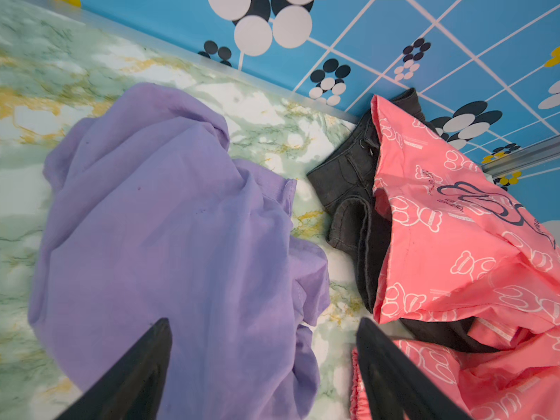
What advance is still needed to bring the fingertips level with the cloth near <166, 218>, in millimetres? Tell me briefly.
Along the tool axis, the cloth near <166, 218> sits beyond the tool tip by 112 millimetres.
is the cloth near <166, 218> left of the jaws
Yes
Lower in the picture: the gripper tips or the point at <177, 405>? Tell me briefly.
The point at <177, 405> is lower in the picture.
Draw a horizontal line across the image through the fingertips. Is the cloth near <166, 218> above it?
Yes.
